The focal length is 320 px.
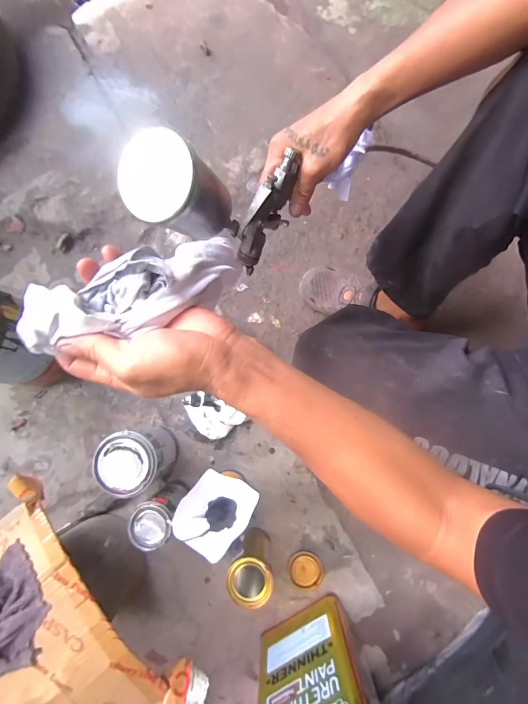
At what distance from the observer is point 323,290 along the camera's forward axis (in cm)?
67.0

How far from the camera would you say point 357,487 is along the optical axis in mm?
264

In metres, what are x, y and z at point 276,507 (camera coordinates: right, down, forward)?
(0.024, 0.305, 0.626)

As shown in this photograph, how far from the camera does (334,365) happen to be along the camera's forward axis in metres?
0.439

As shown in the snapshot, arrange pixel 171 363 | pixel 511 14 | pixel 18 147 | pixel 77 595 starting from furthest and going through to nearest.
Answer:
pixel 18 147, pixel 77 595, pixel 511 14, pixel 171 363

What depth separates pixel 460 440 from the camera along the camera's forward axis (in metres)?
0.385

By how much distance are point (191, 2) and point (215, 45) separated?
0.473ft

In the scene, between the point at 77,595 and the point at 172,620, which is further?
the point at 172,620

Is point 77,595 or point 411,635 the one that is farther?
point 411,635

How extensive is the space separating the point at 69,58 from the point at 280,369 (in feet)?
3.461

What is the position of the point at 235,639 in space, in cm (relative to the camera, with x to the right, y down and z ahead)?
(-5.3, 53.6, 59.5)

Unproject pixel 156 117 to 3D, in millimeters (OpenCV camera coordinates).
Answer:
(-256, -560, 763)

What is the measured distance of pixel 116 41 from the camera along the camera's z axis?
81.5 centimetres

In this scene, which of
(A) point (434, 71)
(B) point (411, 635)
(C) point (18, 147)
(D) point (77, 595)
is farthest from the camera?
(C) point (18, 147)

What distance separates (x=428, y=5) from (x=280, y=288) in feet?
2.966

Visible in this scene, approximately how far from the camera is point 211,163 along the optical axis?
2.434 feet

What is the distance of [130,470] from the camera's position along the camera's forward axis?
0.517 m

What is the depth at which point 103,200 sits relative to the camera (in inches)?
27.63

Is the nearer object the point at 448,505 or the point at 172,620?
the point at 448,505

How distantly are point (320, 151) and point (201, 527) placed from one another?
1.752ft

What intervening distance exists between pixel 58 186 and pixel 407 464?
864 mm

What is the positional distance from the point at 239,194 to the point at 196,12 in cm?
52.4

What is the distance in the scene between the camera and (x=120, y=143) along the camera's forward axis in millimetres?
760
